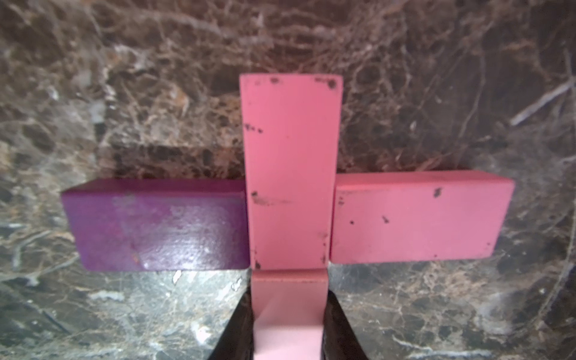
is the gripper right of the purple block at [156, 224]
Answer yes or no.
Yes.
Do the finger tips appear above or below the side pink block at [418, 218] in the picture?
Below.
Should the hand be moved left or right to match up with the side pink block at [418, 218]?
Right.
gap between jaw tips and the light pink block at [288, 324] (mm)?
About 13 millimetres.
